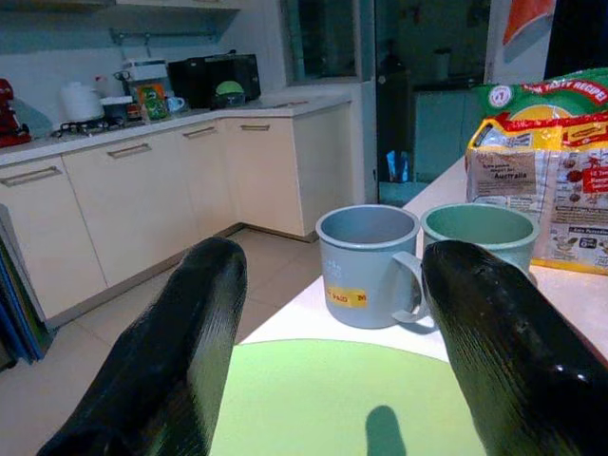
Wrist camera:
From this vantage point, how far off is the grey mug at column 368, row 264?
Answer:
The grey mug at column 368, row 264 sits about 11.2 in away.
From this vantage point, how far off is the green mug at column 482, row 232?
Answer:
The green mug at column 482, row 232 sits about 12.9 in away.
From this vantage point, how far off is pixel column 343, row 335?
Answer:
Pixel column 343, row 335 sits about 12.3 in away.
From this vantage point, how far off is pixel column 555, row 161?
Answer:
Pixel column 555, row 161 sits about 13.0 in away.
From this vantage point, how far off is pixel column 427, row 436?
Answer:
Pixel column 427, row 436 sits about 8.2 in away.
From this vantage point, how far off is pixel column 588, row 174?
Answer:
Pixel column 588, row 174 sits about 12.7 in away.
